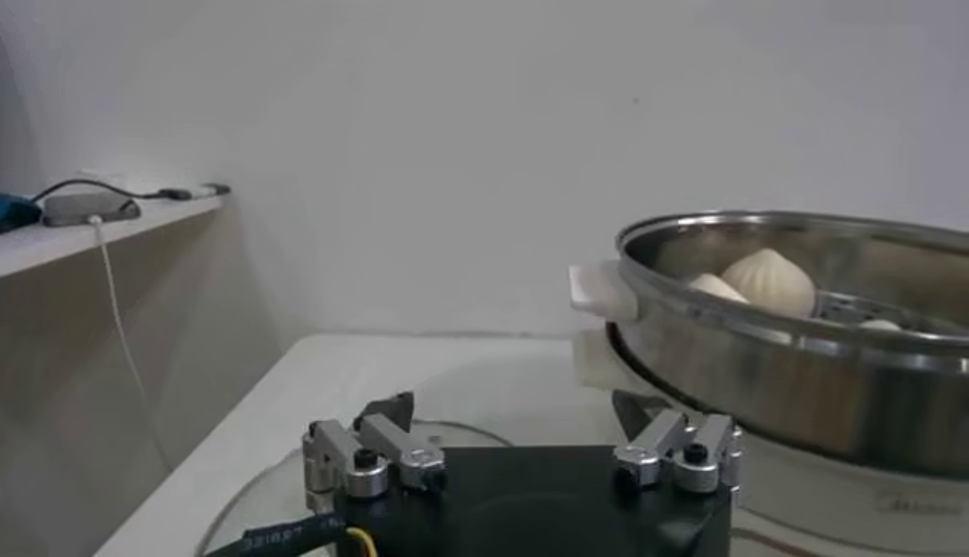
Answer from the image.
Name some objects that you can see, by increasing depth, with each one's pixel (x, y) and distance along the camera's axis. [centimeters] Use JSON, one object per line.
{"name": "white steamed bun", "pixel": [709, 283], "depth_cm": 37.0}
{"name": "white steamed bun", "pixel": [765, 279], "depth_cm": 41.2}
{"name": "blue object", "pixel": [15, 212], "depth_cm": 47.8}
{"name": "gray power strip", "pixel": [74, 209], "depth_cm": 51.0}

